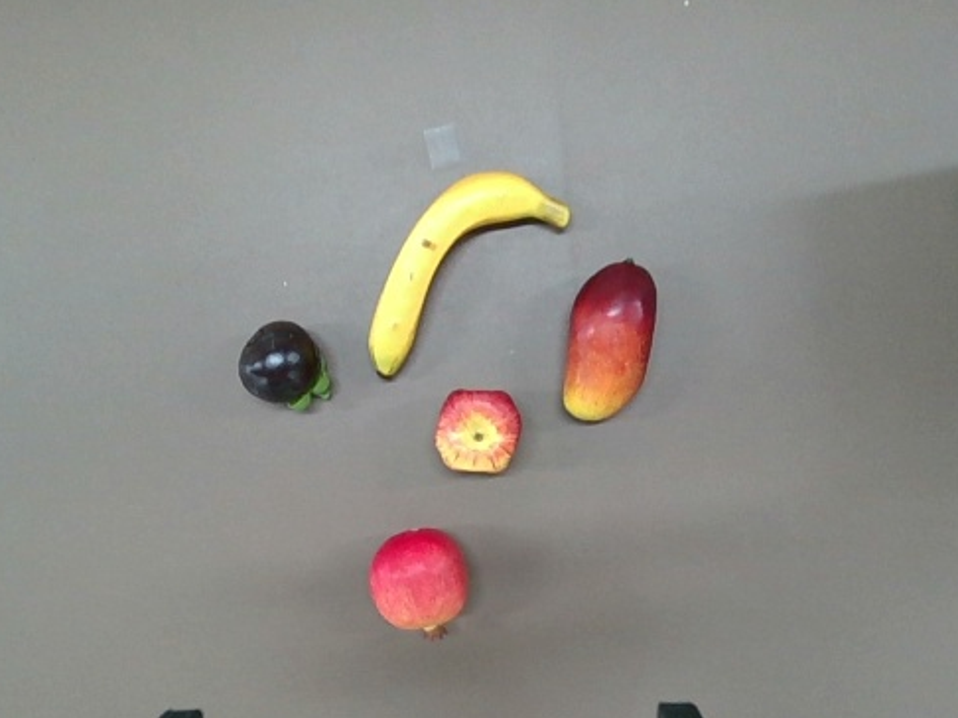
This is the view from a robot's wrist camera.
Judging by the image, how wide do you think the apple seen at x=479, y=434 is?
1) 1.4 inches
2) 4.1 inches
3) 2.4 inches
3)

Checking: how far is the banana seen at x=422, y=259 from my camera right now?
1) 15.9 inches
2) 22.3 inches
2)

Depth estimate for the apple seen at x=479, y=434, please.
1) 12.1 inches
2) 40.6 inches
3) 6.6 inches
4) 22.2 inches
4)

